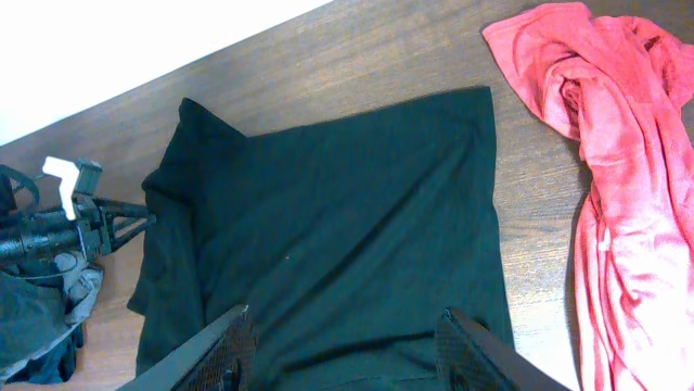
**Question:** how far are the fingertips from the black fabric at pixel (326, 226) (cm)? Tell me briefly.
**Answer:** 39.6 centimetres away.

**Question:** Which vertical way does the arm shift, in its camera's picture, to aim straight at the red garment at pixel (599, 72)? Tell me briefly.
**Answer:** Up.

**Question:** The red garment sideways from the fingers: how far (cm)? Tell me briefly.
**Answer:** Best guess: 27.0 centimetres to the right.

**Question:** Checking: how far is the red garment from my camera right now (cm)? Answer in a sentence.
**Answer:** The depth is 37.2 centimetres.

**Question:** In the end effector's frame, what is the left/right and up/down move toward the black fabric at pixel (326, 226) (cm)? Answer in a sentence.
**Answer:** It's 2.6 centimetres to the left and 17.2 centimetres down in the gripper's frame.

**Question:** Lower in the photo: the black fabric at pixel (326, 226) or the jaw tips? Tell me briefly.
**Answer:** In the photo, the jaw tips appear lower than the black fabric at pixel (326, 226).

